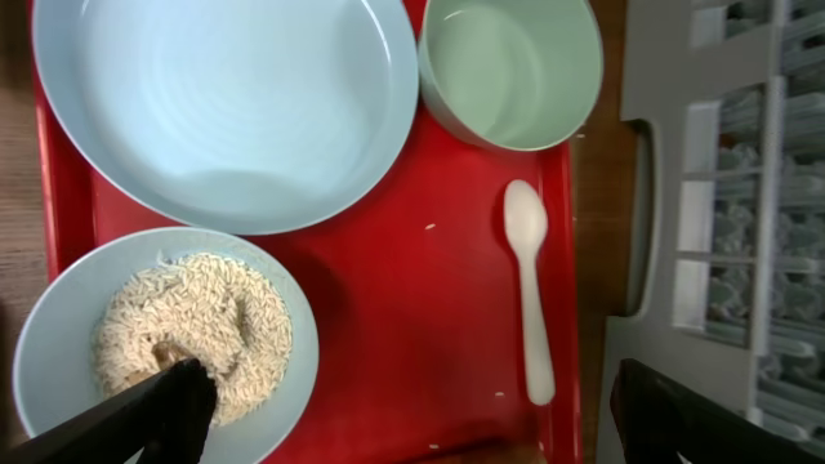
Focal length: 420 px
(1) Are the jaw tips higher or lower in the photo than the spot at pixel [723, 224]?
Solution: lower
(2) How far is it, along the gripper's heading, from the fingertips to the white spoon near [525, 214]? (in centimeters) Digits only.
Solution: 19.4
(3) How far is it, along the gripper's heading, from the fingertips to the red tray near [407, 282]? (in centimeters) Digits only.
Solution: 15.5
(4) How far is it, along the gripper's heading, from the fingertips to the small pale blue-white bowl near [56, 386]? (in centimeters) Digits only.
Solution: 6.2
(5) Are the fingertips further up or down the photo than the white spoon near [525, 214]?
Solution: down
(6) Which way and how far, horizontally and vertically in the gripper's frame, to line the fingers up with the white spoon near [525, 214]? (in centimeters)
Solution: right 7.8; down 4.3
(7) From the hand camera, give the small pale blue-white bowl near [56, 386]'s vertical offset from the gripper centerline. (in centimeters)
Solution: down 6.7
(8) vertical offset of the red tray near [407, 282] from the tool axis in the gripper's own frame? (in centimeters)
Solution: down 7.4
